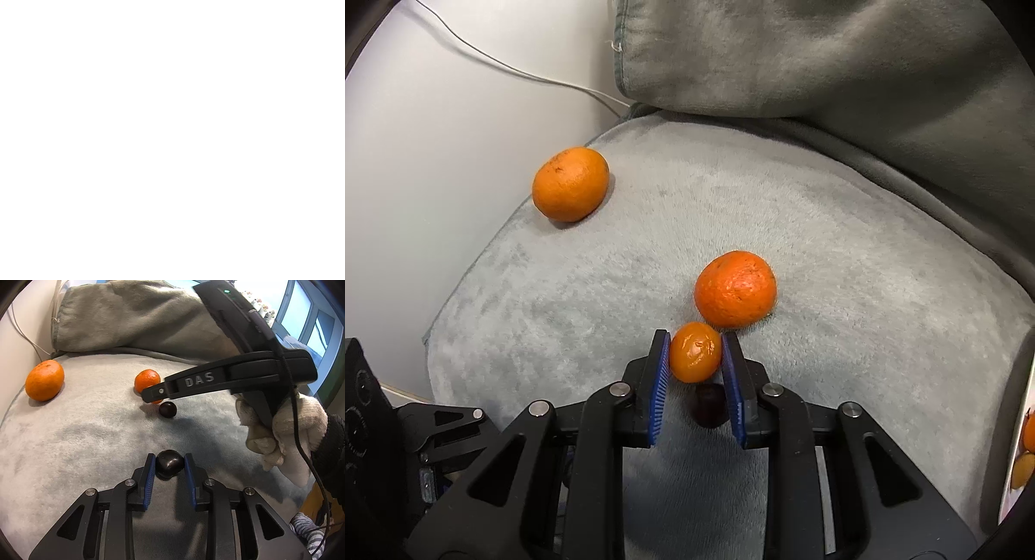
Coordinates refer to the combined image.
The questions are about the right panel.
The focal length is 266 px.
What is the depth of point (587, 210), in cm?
20.4
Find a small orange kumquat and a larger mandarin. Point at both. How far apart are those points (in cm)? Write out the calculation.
Small orange kumquat: at (695, 352), depth ≈ 11.8 cm
Larger mandarin: at (570, 184), depth ≈ 18.4 cm
Offset in the image plane ≈ 14.3 cm
Depth offset = 18.4 − 11.8 = 6.6 cm
Total distance = √(offset in the image plane² + depth offset²) = √(14.3² + 6.6²) = 15.7 cm
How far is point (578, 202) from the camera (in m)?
0.194
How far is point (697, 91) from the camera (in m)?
0.210
